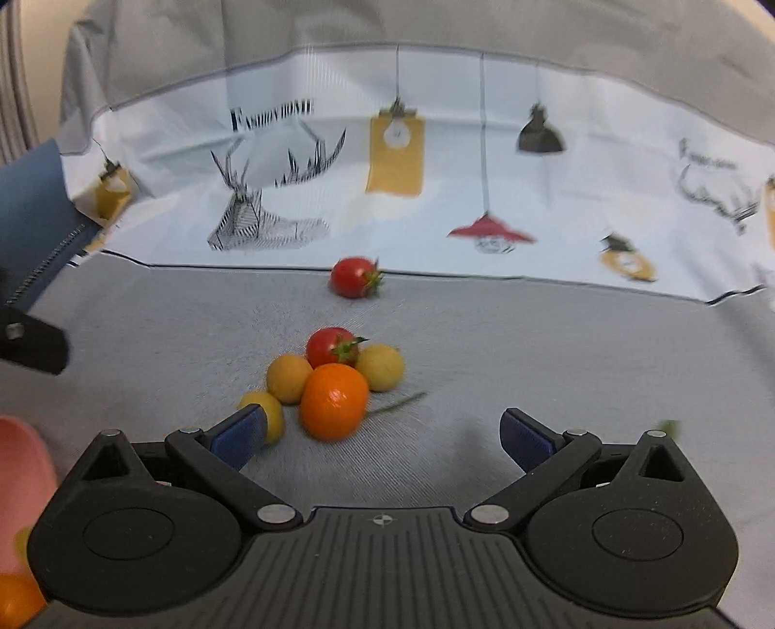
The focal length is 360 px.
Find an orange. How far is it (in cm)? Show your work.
Pixel: (332, 411)
Opposite edges: (325, 441), (342, 364)
Size in pixels = sqrt((342 - 325)^2 + (441 - 364)^2) = 79 px
Real size: about 4.0 cm
Distance = focal length * real size / size in pixels = 360 * 4.0 / 79 = 18.2 cm
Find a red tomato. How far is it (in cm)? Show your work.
Pixel: (356, 278)
Opposite edges: (330, 278), (382, 278)
Size in pixels = 382 - 330 = 52 px
Real size: about 3.7 cm
Distance = focal length * real size / size in pixels = 360 * 3.7 / 52 = 25.6 cm
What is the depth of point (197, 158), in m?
0.39
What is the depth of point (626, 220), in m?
0.33
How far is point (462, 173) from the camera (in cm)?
37.0
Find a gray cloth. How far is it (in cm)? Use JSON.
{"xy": [170, 346], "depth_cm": 22.8}
